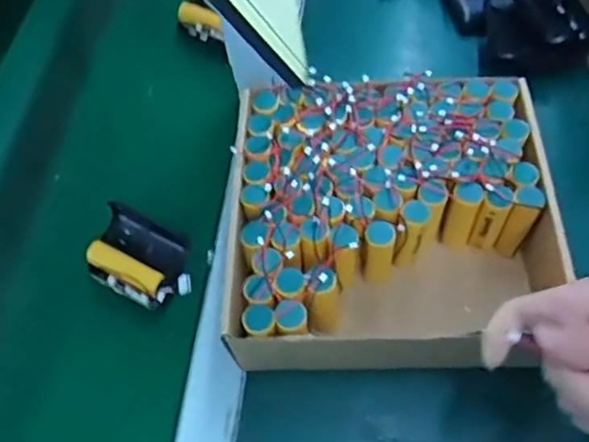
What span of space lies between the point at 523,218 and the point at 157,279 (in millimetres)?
297

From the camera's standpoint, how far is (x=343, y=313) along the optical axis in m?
0.473

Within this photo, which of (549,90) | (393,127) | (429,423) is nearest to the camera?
(429,423)

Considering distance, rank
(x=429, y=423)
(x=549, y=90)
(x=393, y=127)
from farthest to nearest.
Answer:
1. (x=549, y=90)
2. (x=393, y=127)
3. (x=429, y=423)

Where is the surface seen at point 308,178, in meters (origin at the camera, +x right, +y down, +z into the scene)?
(0.011, -0.033, 0.462)

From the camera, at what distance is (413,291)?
0.486 m

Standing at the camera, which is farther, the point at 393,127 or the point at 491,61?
the point at 491,61

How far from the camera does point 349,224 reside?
441 mm

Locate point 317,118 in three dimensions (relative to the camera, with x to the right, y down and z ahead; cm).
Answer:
(1.9, -8.3, 49.1)

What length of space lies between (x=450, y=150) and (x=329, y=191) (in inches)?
3.89

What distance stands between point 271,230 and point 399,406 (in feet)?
0.526

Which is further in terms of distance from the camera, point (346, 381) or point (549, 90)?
point (549, 90)

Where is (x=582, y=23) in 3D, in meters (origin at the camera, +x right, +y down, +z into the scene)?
(0.276, -0.188, 0.578)

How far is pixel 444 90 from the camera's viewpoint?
0.496m

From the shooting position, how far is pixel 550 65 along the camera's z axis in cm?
57.6

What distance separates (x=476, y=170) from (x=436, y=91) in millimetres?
79

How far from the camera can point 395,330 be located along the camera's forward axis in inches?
18.57

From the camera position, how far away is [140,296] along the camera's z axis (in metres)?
0.485

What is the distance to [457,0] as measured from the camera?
64.1cm

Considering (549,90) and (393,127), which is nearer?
(393,127)

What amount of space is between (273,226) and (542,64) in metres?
0.322

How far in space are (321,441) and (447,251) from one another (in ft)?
0.610

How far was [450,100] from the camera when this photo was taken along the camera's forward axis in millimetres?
481
